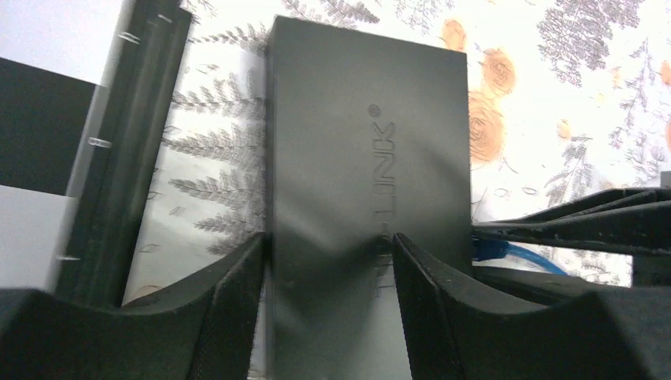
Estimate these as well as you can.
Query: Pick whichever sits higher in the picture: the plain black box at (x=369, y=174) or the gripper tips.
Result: the plain black box at (x=369, y=174)
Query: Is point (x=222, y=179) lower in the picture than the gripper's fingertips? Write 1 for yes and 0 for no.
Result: 0
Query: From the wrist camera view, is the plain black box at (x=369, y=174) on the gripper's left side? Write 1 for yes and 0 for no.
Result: 0
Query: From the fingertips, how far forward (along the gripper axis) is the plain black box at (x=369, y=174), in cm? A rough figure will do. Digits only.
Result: 2
